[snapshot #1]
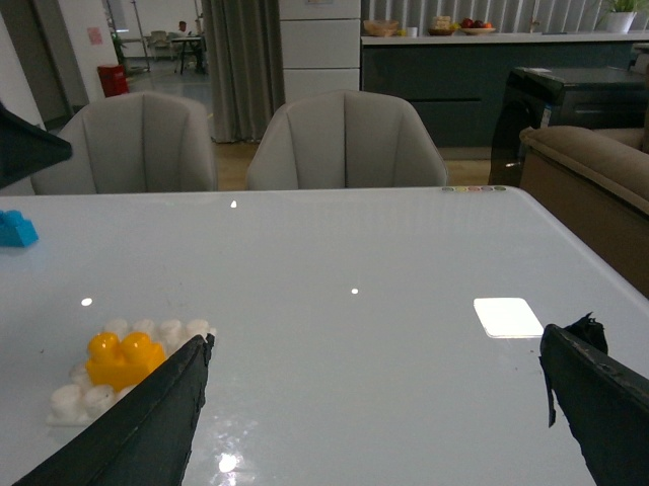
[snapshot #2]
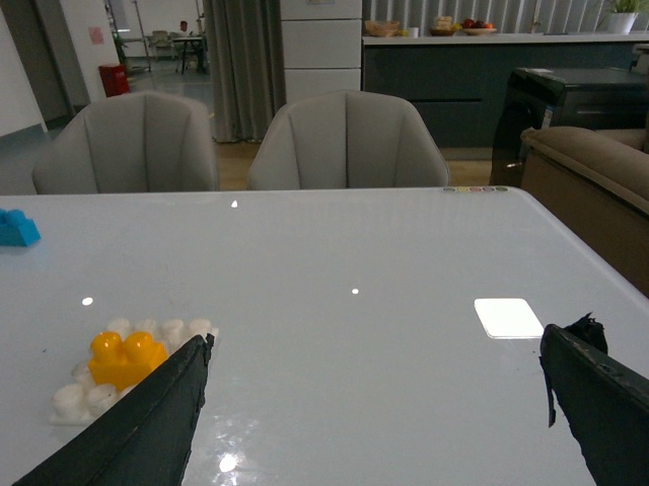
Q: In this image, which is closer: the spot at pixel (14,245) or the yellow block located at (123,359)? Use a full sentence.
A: In this photo, of the spot at pixel (14,245) and the yellow block located at (123,359), the one closer to the camera is the yellow block located at (123,359).
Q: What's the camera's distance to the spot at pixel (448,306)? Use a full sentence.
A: From the lens, the spot at pixel (448,306) is about 52.4cm away.
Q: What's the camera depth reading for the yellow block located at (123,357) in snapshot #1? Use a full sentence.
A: The depth of the yellow block located at (123,357) in snapshot #1 is 37.7cm.
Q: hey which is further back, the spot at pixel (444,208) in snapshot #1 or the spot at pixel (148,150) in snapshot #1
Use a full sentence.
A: Out of the spot at pixel (444,208) in snapshot #1 and the spot at pixel (148,150) in snapshot #1, the one further from the camera is the spot at pixel (148,150) in snapshot #1.
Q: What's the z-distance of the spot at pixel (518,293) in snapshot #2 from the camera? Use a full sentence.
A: The spot at pixel (518,293) in snapshot #2 has a depth from the camera of 54.5cm.
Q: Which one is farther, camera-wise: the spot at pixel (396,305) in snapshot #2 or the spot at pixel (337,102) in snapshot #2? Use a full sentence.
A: Seen from the camera, of the spot at pixel (396,305) in snapshot #2 and the spot at pixel (337,102) in snapshot #2 the further one is the spot at pixel (337,102) in snapshot #2.
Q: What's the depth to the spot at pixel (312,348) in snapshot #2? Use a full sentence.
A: The distance between the lens and the spot at pixel (312,348) in snapshot #2 is 45.8cm.
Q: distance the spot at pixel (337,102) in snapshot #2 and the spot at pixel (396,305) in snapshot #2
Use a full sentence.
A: Between the spot at pixel (337,102) in snapshot #2 and the spot at pixel (396,305) in snapshot #2, the distance is 61.7cm.
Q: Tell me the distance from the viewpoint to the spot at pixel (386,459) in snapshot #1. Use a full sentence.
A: The spot at pixel (386,459) in snapshot #1 has a depth from the camera of 34.4cm.
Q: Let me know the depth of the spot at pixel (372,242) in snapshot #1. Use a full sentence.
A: Seen from the camera, the spot at pixel (372,242) in snapshot #1 lies at a depth of 67.0cm.
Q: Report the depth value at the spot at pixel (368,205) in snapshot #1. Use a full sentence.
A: The spot at pixel (368,205) in snapshot #1 lies at roughly 80.1cm from the camera.
